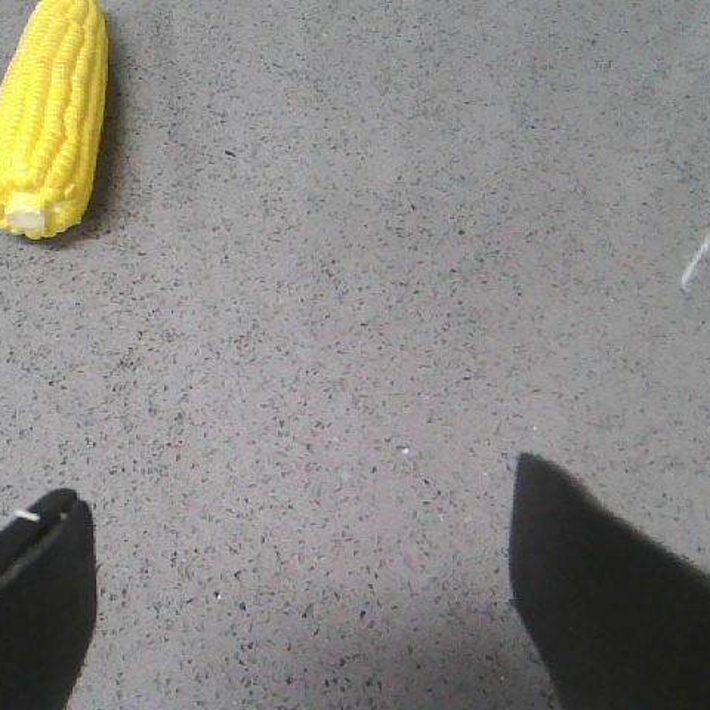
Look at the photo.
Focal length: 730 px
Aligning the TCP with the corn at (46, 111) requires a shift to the left.
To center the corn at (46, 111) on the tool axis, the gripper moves 12 centimetres to the left and 5 centimetres up.
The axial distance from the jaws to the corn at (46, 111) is 25 centimetres.
